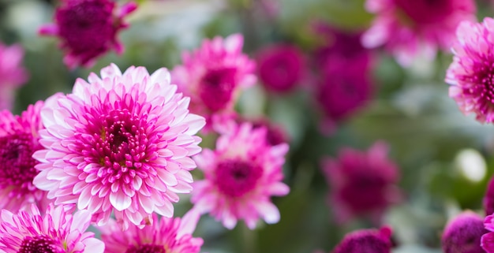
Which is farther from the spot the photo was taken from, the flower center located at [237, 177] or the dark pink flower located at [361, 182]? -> The dark pink flower
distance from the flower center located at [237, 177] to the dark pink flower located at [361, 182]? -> 7 in
